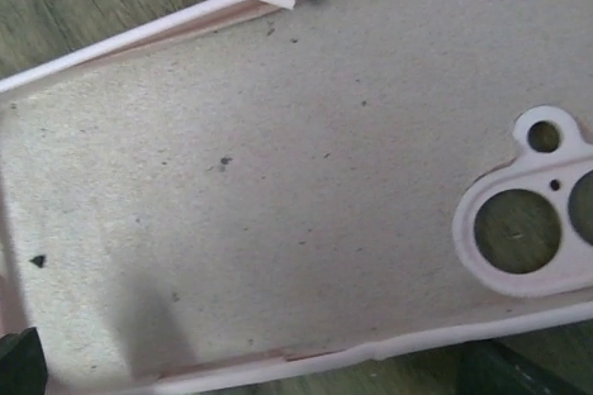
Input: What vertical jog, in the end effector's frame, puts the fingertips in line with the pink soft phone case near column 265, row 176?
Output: 0.028 m up
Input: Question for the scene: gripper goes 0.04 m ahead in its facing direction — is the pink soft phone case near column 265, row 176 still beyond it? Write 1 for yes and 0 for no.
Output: 0
